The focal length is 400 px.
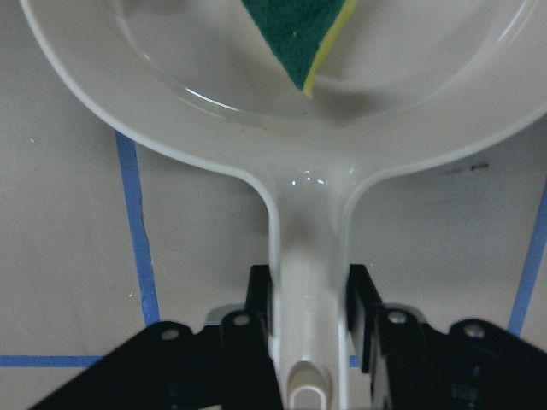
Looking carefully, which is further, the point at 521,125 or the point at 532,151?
the point at 532,151

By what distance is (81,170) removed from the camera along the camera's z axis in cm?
21.9

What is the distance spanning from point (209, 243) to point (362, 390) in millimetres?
140

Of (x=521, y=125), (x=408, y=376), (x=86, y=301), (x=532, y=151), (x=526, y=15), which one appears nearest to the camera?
(x=408, y=376)

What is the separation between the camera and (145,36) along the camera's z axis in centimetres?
17.6

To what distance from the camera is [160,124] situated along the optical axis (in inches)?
6.17

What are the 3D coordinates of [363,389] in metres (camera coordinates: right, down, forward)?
(0.056, 0.121, 0.258)

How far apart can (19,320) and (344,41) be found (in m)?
0.25

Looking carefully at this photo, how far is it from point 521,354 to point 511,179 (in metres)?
0.16

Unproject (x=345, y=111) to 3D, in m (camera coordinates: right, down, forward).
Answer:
(0.032, -0.043, 0.182)

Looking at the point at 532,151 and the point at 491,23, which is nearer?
the point at 491,23

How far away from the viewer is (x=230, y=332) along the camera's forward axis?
102 millimetres

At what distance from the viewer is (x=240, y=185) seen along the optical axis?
0.731ft

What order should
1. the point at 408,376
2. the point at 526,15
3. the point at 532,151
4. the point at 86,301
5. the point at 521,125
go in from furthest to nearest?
the point at 86,301 > the point at 532,151 > the point at 526,15 > the point at 521,125 > the point at 408,376

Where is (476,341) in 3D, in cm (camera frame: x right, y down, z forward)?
(5.0, 3.4, 9.9)

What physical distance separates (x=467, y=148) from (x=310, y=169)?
2.24 inches

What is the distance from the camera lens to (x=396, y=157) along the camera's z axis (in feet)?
0.50

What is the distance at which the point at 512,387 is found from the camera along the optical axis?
9.0 cm

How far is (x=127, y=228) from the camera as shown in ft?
0.75

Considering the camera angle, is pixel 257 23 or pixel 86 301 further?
pixel 86 301

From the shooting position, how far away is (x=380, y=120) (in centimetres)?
17.7

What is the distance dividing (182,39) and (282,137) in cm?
6.4

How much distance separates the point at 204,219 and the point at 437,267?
141mm
